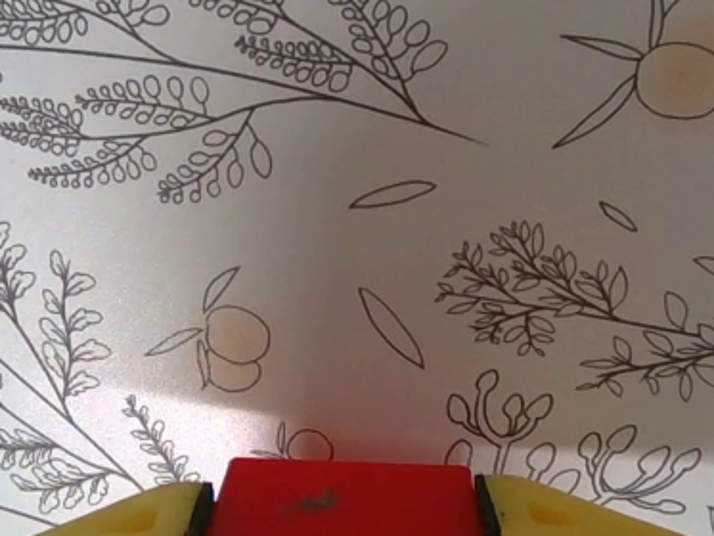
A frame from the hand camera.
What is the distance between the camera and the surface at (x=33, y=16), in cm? 9.3 cm
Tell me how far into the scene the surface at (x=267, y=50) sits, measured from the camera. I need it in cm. 9.2 cm
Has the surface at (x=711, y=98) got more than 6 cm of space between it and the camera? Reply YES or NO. YES
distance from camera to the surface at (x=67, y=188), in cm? 10.0 cm
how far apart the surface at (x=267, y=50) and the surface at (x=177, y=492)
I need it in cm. 5.4 cm
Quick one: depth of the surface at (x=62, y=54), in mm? 94 mm
